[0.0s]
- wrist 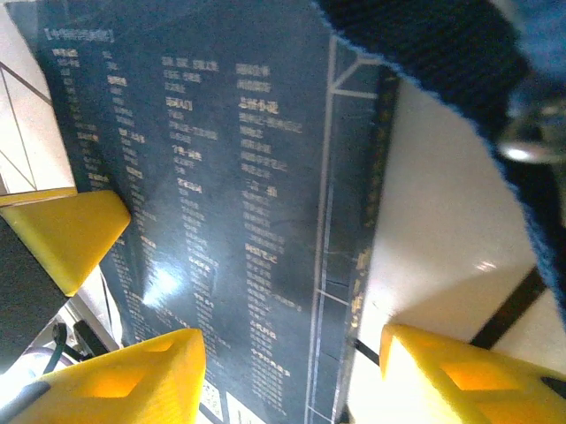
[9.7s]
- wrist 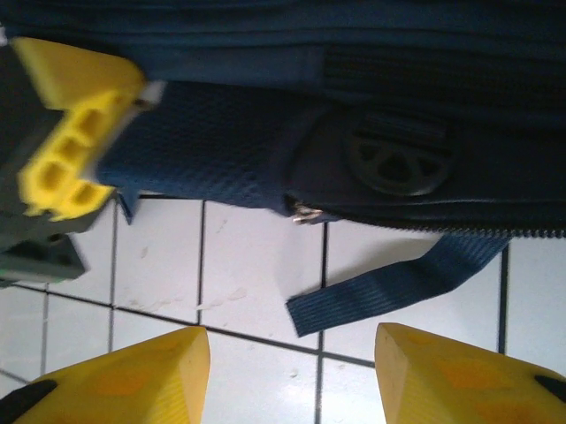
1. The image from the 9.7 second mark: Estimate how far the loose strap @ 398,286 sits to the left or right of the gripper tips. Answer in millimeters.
right: 62 mm
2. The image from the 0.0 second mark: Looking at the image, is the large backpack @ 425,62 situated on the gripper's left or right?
right
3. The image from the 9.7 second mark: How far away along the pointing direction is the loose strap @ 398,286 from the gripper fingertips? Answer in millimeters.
89 mm
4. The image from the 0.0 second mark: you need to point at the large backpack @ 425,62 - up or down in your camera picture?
up
